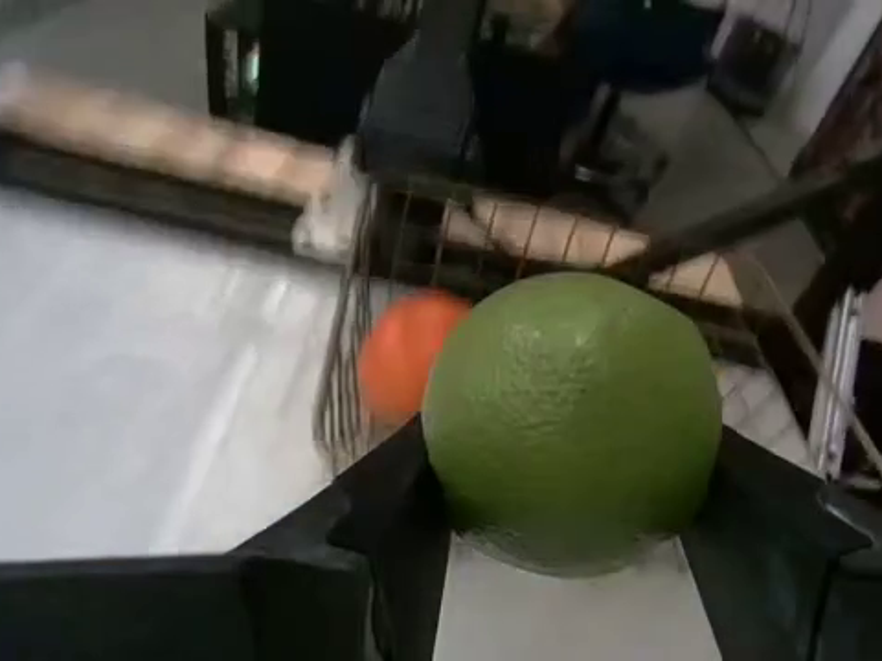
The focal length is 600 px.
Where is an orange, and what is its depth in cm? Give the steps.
Pixel: (414, 327)
Endpoints: (373, 412), (434, 291)
Size in pixels = sqrt((434 - 373)^2 + (412 - 291)^2) = 136 px
Real size: about 7.5 cm
Distance from the camera = focal length * real size / size in pixels = 600 * 7.5 / 136 = 33.1 cm
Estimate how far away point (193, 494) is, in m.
0.322
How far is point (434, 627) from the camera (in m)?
0.087
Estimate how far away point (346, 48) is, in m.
1.512
